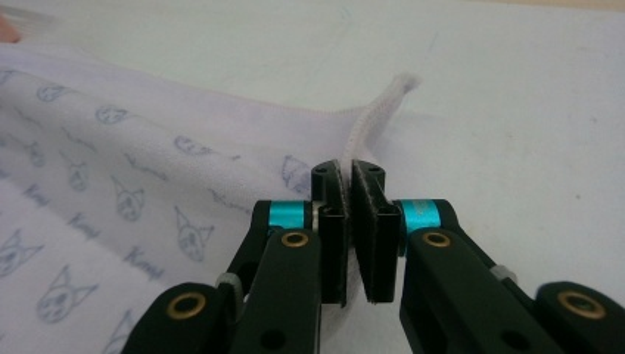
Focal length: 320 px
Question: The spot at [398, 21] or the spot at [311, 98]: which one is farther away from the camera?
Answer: The spot at [398, 21]

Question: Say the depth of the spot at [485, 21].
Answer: About 24.2 centimetres

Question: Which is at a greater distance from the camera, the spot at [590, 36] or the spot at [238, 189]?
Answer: The spot at [590, 36]

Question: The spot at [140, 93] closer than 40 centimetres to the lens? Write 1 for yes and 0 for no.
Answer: 1

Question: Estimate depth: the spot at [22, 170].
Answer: About 21.4 centimetres

